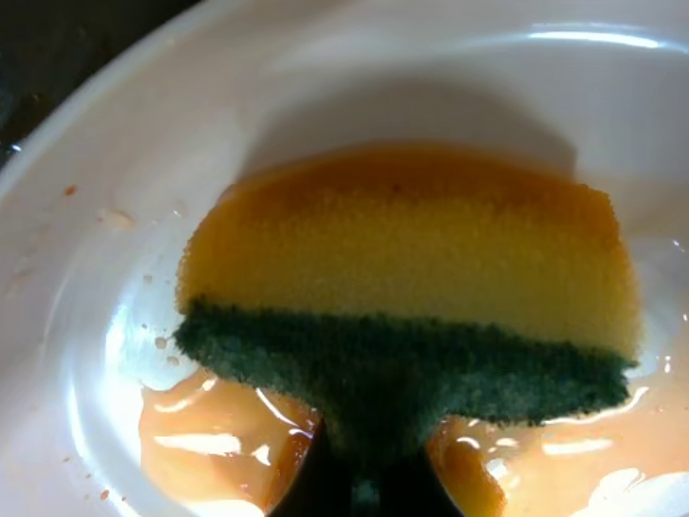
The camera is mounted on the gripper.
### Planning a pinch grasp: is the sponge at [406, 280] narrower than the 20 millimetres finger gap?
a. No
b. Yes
a.

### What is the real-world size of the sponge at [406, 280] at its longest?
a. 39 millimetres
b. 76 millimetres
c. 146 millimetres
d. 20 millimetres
b.

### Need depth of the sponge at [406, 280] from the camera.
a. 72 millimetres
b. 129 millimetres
a.

